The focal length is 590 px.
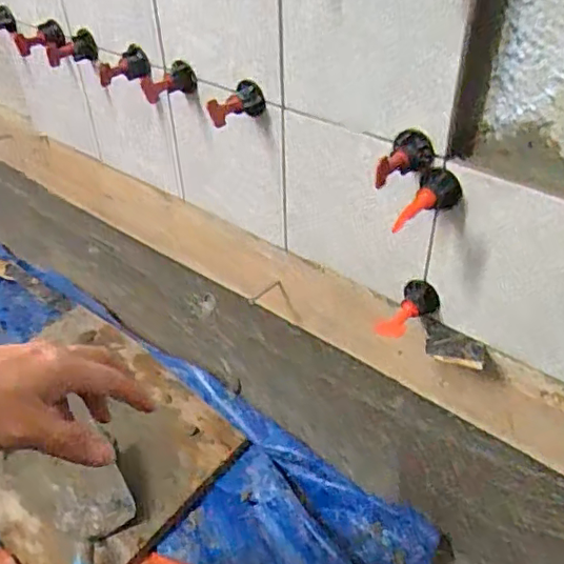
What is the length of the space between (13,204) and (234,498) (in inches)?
28.32

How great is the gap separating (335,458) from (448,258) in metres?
0.402

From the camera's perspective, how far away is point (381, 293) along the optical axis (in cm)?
54.8

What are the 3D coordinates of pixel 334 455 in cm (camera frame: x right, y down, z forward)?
(6.9, 22.9, 77.7)

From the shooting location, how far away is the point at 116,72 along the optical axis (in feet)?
1.918

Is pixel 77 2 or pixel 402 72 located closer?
pixel 402 72

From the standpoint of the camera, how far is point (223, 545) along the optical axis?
2.444 ft

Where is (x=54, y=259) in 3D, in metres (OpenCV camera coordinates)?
(-0.429, -0.043, 1.104)

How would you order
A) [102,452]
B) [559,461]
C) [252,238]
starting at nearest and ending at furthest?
[102,452]
[559,461]
[252,238]

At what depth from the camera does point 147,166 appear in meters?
0.711

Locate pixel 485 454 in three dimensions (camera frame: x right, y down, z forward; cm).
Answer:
(20.5, 17.3, 59.0)

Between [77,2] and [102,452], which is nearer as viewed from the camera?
[102,452]

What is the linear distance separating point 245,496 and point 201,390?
0.174 metres

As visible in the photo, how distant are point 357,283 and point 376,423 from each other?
0.684ft

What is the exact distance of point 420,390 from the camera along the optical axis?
0.583m

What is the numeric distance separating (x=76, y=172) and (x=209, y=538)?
1.700 feet

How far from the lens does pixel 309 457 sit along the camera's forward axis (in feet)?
2.648

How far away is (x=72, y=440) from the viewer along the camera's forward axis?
382 mm

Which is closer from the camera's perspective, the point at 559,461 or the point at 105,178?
the point at 559,461

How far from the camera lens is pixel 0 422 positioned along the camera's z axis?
36.2 centimetres

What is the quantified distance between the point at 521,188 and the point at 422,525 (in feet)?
1.601

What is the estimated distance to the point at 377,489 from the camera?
755mm

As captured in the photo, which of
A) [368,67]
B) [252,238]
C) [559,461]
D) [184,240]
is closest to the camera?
[368,67]
